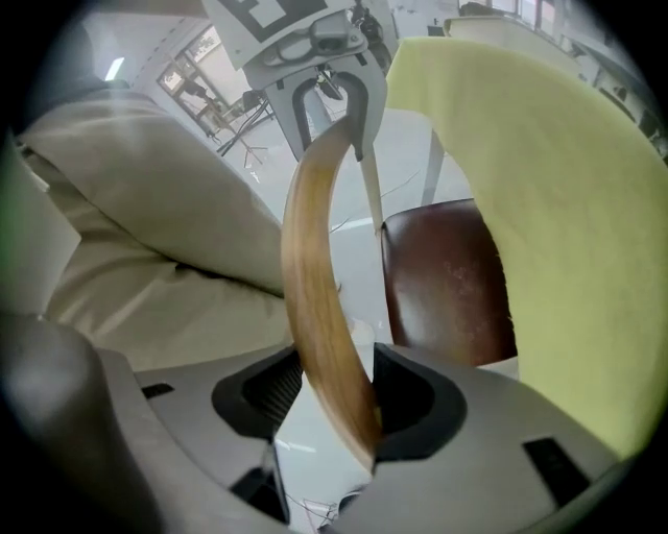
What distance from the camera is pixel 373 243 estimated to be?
0.859 m

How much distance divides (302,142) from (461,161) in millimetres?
268

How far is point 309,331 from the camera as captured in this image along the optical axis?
0.275 feet

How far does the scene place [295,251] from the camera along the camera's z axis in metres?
0.095

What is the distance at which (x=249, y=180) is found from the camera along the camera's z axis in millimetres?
1586

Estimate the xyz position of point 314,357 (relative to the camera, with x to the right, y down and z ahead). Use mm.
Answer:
(-12, 51, 81)

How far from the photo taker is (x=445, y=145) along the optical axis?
8.92 inches

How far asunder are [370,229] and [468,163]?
0.712m

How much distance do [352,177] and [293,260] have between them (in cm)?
121.6

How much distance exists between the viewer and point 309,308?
3.40 inches

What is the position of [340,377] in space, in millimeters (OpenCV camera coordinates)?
(2, 63, 79)

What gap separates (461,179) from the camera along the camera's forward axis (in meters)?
0.826

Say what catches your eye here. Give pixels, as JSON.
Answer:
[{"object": "rail", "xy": [314, 272]}]

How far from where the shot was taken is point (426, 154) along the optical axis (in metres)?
0.970
